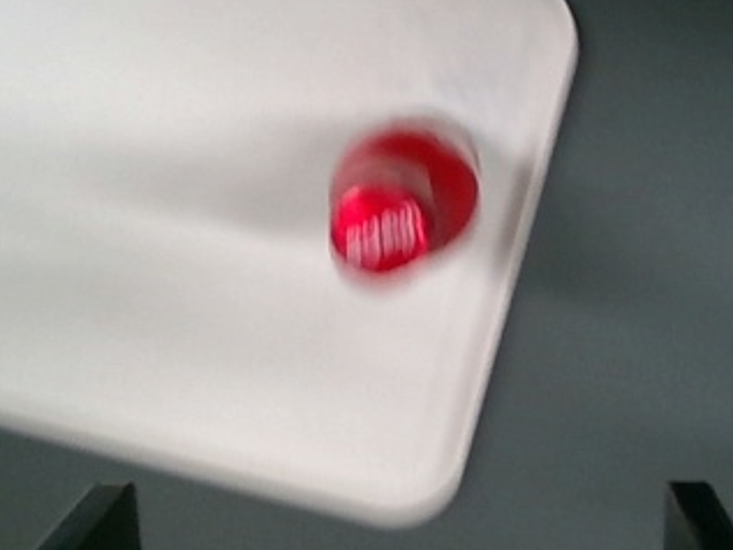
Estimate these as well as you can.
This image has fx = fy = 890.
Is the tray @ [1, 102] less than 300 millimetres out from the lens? nope
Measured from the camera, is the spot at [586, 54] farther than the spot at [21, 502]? nope
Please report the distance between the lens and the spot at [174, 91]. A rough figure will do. roughly 415 millimetres
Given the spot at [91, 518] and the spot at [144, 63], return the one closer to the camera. the spot at [91, 518]
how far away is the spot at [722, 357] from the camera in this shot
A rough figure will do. roughly 417 millimetres
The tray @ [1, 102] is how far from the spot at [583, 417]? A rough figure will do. roughly 312 millimetres
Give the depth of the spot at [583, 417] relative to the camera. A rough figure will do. roughly 430 millimetres
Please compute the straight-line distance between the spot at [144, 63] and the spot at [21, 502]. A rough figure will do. roughly 227 millimetres
